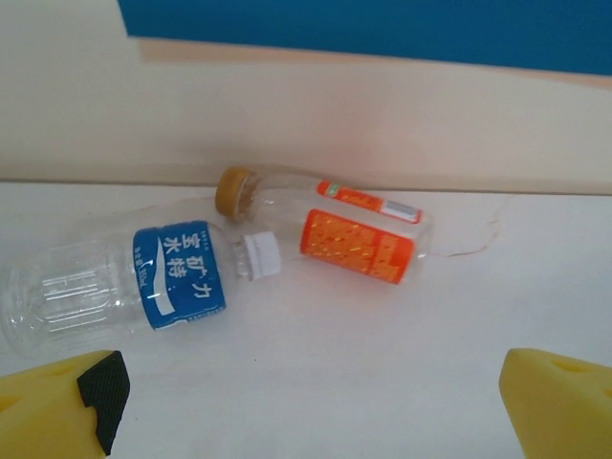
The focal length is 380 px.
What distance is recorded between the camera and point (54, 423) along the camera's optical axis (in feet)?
0.229

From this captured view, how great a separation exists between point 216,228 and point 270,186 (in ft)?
0.186

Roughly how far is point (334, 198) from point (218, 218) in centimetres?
10.4

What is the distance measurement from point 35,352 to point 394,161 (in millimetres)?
300

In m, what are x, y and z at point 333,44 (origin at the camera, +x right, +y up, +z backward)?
(0.017, 0.114, -0.232)

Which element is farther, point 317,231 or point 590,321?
point 590,321

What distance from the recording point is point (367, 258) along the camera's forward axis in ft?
0.842

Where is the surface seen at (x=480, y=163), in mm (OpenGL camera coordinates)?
(156, 58, -336)

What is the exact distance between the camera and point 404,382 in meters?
0.260

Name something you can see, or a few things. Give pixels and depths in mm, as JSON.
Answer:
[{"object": "blue-label bottle", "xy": [116, 288], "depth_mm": 218}]

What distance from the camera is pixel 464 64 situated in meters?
0.249

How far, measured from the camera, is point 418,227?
25.5 centimetres

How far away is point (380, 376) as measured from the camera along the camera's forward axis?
0.856 feet

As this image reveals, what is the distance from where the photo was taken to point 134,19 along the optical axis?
212 millimetres

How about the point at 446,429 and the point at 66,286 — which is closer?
the point at 66,286

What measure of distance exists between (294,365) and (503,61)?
24.8 centimetres

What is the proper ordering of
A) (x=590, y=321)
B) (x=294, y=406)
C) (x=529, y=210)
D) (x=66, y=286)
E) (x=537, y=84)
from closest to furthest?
(x=66, y=286), (x=294, y=406), (x=537, y=84), (x=590, y=321), (x=529, y=210)

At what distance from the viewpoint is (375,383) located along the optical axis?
258 millimetres
